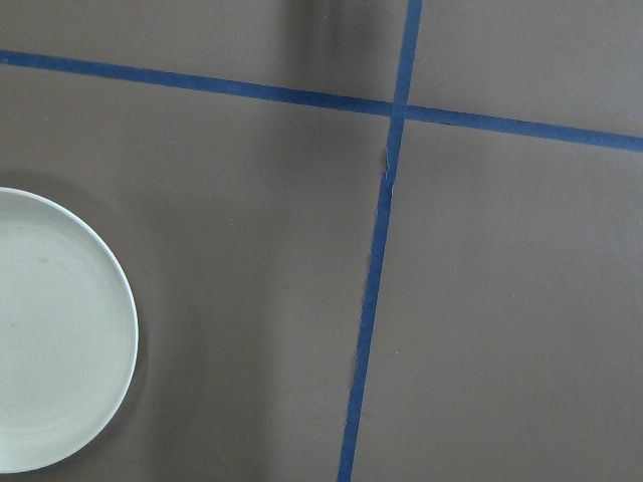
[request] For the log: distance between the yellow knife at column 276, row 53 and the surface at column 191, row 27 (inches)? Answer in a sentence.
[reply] I don't see any yellow knife in this image.
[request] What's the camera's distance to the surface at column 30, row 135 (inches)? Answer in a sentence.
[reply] That's 13.4in.
